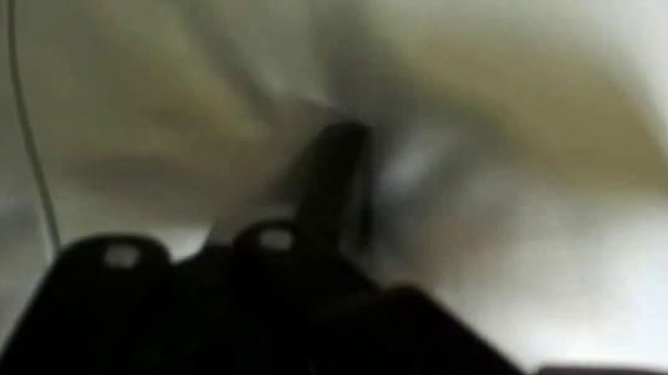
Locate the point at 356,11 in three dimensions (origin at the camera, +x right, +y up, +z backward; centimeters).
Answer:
(0.5, 3.6, -18.4)

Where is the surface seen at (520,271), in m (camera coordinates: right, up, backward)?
(0.034, -0.015, -0.166)

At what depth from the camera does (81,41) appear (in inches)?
7.17

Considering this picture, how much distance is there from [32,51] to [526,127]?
0.324 feet

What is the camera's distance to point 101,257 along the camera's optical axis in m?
0.114

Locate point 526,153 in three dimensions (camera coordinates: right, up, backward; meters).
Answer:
(0.037, 0.007, -0.175)

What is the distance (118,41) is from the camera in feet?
0.597

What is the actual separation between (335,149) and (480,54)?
0.049 m

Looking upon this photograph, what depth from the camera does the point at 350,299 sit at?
0.101 metres

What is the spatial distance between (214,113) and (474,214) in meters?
0.054

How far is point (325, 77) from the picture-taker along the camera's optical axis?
18.1 cm

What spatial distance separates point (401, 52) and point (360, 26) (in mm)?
10

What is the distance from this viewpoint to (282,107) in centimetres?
18.0

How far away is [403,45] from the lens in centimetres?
18.1

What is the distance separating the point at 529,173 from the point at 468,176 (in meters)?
0.012

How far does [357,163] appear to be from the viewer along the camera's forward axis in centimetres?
15.7

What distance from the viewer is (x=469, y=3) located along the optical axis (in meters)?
0.187
